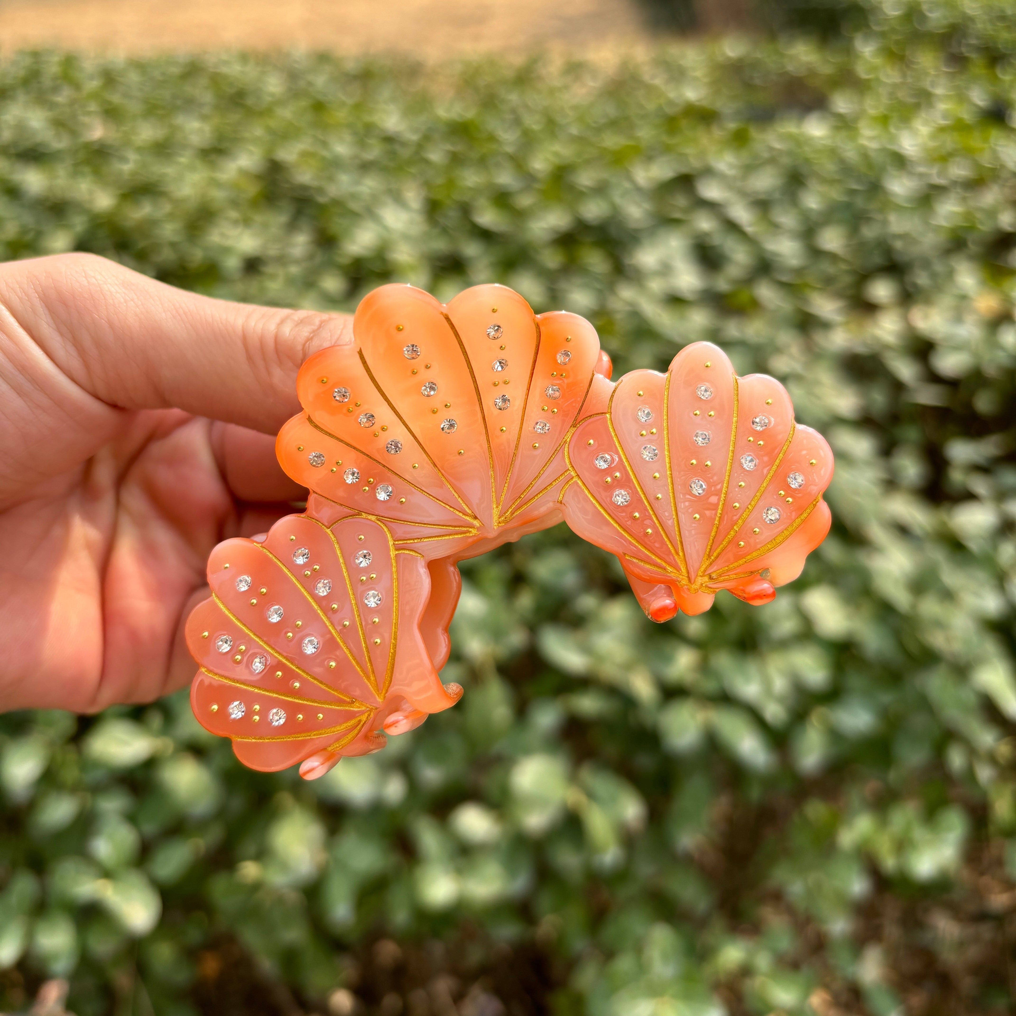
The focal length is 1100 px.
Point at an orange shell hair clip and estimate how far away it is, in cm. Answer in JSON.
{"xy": [471, 489], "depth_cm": 18.3}
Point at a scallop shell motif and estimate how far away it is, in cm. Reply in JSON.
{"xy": [468, 392], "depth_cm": 18.0}
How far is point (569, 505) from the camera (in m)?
0.182
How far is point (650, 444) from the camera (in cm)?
17.8
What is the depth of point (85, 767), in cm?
23.2
